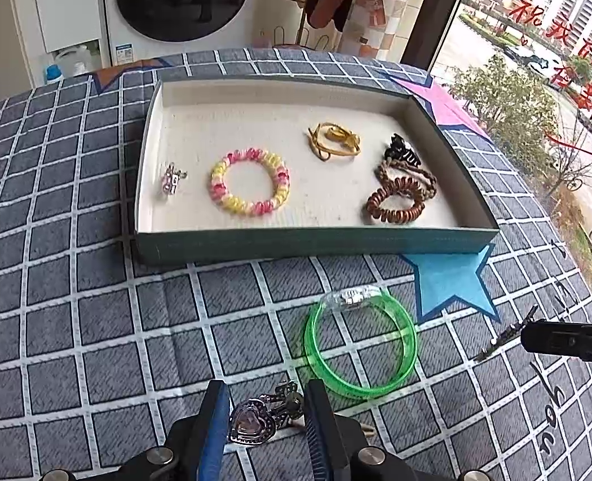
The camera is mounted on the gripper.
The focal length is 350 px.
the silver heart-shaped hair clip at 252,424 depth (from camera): 11.3 cm
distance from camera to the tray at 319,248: 24.7 cm
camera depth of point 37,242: 22.0 cm
